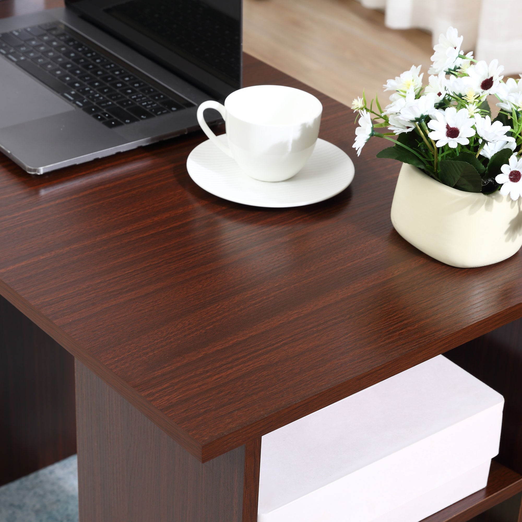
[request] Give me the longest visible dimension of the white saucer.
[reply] 14.8 cm
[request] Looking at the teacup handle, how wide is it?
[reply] 2.4 cm
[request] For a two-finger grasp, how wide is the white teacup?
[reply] 8.5 cm
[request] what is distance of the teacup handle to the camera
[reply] 107.6 cm
